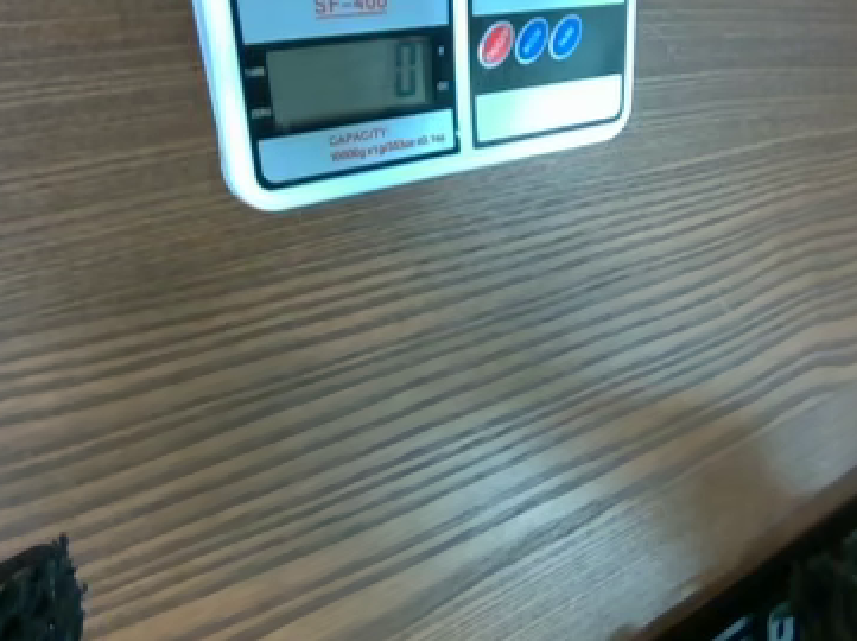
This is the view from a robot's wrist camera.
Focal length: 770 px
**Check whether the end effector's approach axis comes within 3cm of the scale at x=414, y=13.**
no

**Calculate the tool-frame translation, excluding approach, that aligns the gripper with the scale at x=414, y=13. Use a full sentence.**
The alignment correction needed for the scale at x=414, y=13 in gripper coordinates is 1.2cm left and 5.4cm up.

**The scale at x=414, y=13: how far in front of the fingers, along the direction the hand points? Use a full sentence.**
To be level with the scale at x=414, y=13, the gripper must still advance 16.4cm.

